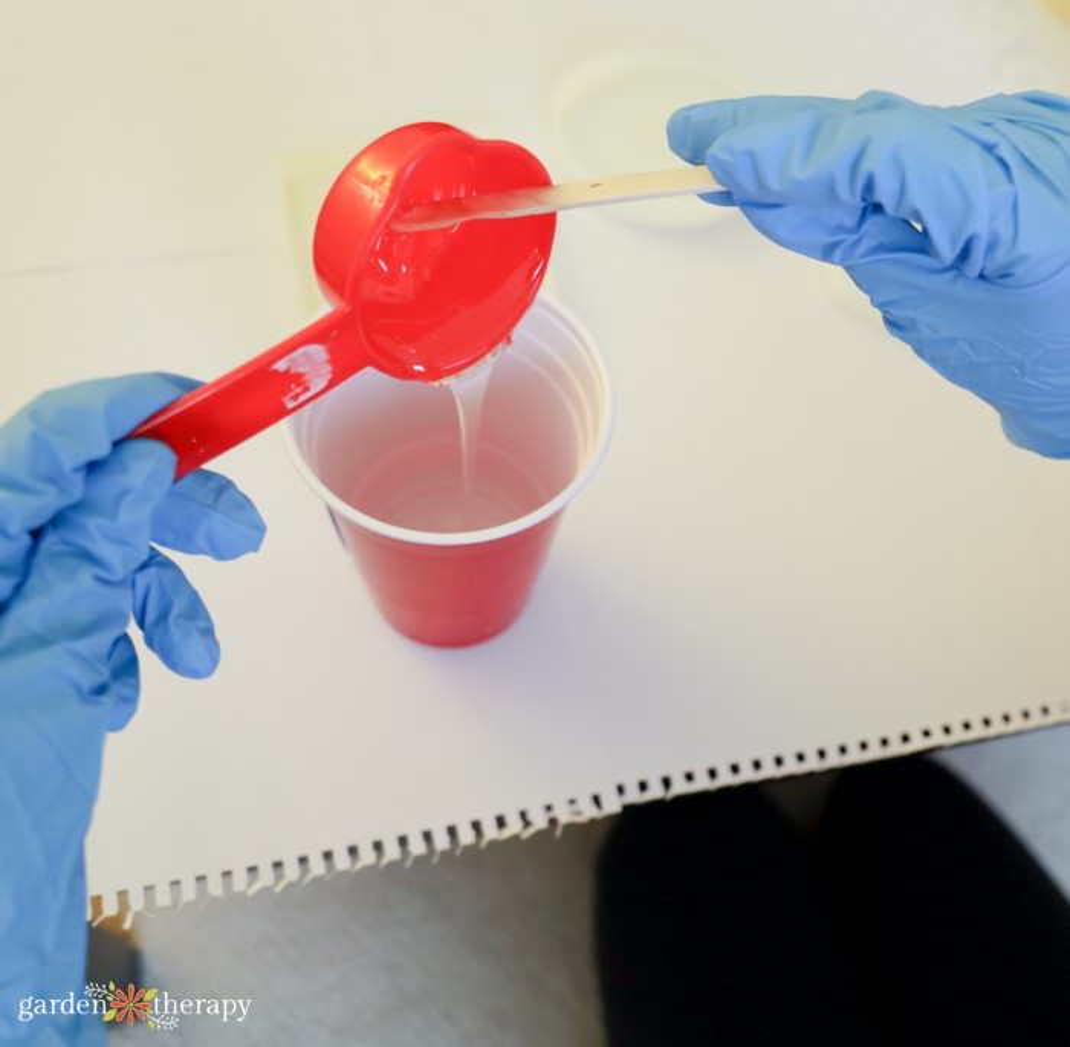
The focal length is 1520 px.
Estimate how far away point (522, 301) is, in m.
0.464
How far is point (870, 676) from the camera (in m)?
0.550
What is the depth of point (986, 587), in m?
0.570
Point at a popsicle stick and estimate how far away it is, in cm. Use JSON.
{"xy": [558, 196], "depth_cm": 41.1}
